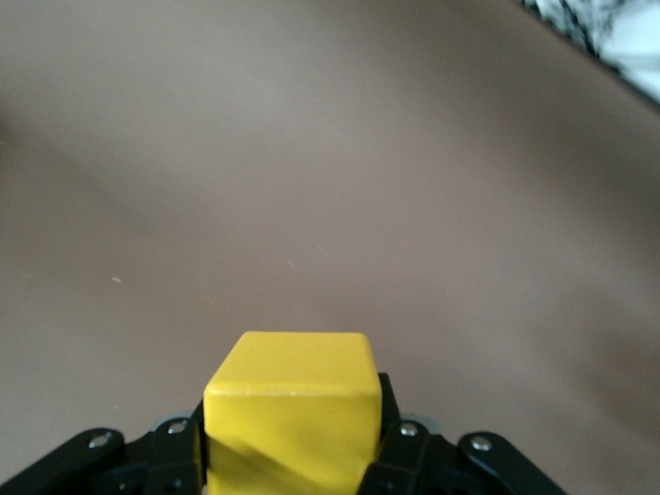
Say whether the spot at pixel (582, 140) sits closer to the lens than the block seen at (289, 407) does.
=> No.
Is the spot at pixel (117, 324) located more distant from the camera compared to the spot at pixel (291, 421)?
=> Yes.
what is distance of the spot at pixel (51, 238) to the camera
(Unit: centimeters) No need to be exact.
=> 42
Quick check: how far is the spot at pixel (174, 274) from the block seen at (289, 407)? (Unit: centimeters) No need to be exact.
=> 34
Range to the spot at pixel (174, 274)? (Unit: centimeters) No need to be exact.
=> 42
What is the depth value of the spot at pixel (551, 109)? (Unit: centimeters) No need to be exact.
=> 37
Looking at this photo, what's the depth of the spot at pixel (270, 80)? (Unit: centimeters) No need to be exact.
=> 39
